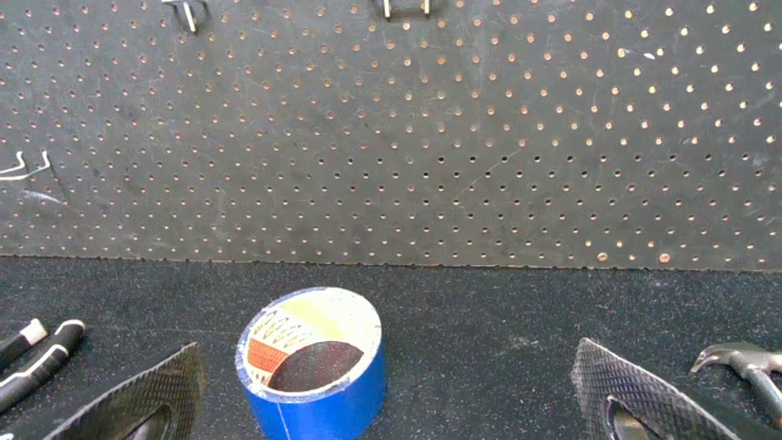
Q: Does the end effector have to travel left to line up with the perforated pegboard located at [497, 132]?
Options: No | Yes
A: No
Q: Does the end effector have to travel left to line up with the blue tape roll located at [330, 411]?
Options: No | Yes
A: Yes
Q: Does the end effector have to travel left to line up with the hook located at [47, 164]?
Options: No | Yes
A: Yes
Q: Suppose you drive the end effector forward by 100mm. Would you still come up short of the hook located at [47, 164]?
Options: No | Yes
A: Yes
